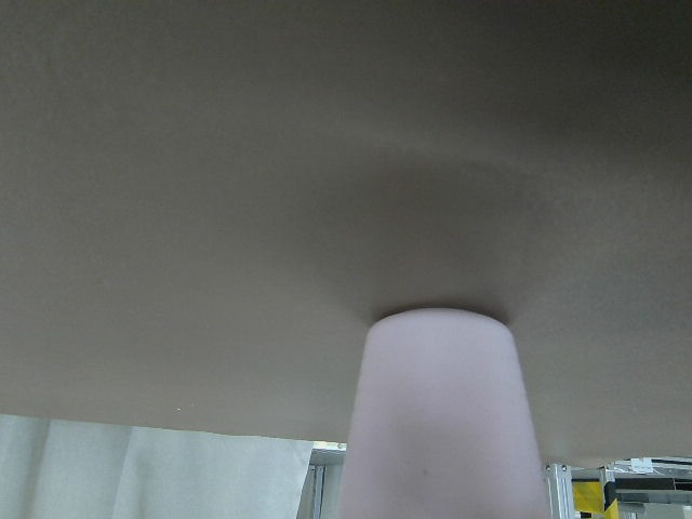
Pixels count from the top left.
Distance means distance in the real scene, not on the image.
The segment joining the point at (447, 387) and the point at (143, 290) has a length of 0.11 meters.
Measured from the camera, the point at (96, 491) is 1.15 meters away.
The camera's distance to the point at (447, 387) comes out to 0.16 meters.
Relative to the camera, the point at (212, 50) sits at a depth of 0.08 meters.
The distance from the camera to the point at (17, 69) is 0.09 meters.
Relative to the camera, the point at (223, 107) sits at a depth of 0.09 meters.
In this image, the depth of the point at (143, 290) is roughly 0.19 meters.
